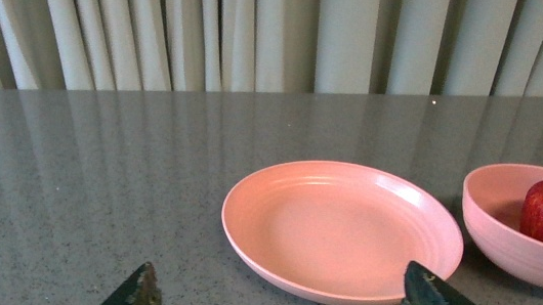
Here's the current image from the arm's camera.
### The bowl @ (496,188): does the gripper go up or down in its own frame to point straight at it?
Down.

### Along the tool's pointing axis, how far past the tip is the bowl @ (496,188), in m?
0.234 metres.

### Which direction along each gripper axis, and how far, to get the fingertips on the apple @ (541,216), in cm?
Right: 22.6 centimetres, down: 10.9 centimetres, forward: 17.8 centimetres.

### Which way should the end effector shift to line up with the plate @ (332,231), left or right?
Right.

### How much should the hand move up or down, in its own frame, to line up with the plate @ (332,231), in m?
Down: 0.148 metres.

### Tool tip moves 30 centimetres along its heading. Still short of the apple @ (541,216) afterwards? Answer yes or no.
No.

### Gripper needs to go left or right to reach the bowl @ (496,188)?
Right.

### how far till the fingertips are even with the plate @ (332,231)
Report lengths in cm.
21.1 centimetres.

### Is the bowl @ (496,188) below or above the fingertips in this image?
Above.

